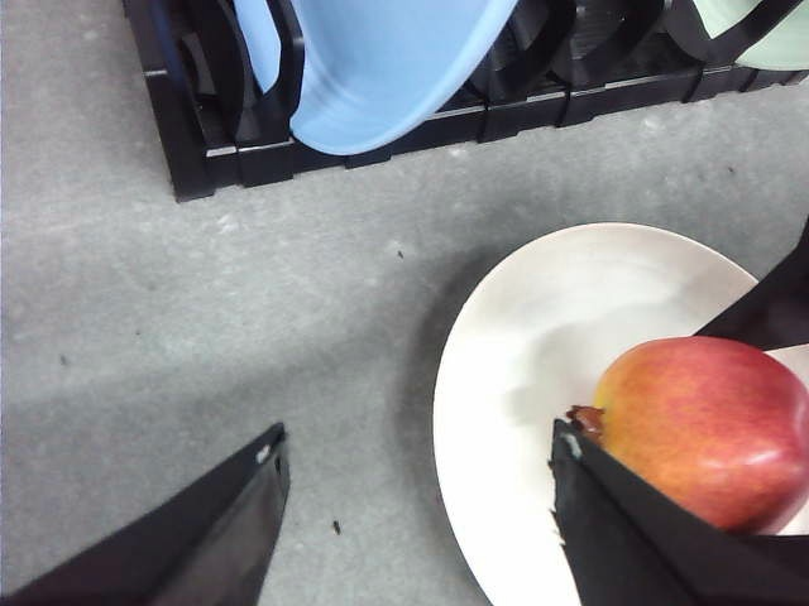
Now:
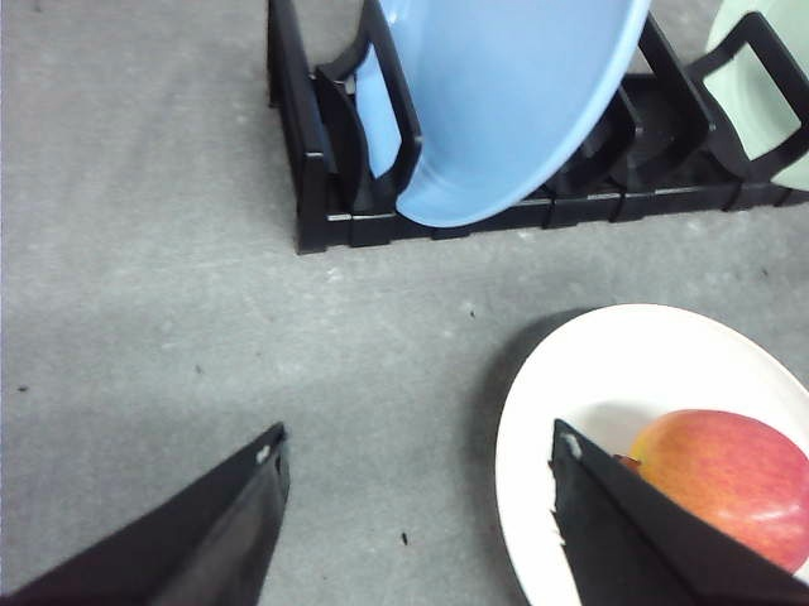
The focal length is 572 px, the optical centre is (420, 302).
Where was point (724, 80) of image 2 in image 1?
out of view
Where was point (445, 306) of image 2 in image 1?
[367, 248]
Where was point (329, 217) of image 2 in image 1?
[208, 153]
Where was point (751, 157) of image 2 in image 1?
[712, 35]
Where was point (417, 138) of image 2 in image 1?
[298, 39]
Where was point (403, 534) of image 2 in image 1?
[335, 522]
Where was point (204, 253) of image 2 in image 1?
[55, 213]
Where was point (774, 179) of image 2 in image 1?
[738, 60]
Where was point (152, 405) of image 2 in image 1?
[9, 411]
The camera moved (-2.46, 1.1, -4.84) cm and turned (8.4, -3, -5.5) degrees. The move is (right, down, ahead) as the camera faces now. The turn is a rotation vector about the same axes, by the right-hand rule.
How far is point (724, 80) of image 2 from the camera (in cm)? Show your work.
Same point in image 1: out of view, so can't triangulate
Estimated depth ~ 42.8 cm
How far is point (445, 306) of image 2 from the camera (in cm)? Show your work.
Same point in image 1: (367, 248)
Lens distortion: small
Without the rotation = (367, 248) rotated by (-8.4, 3, 5.5) degrees = (399, 329)
Shift in x = 399 - 445 = -46 px
Pixels from centre = 399 - 420 = -21 px
Depth = (focal length * move right - pixels from centre * move ahead) / shift = (572 * (-2.46) - (-21) * (-4.84)) / (-46) = (-1407.12 - 101.64) / (-46) = -1508.76 / (-46) = 32.8 cm
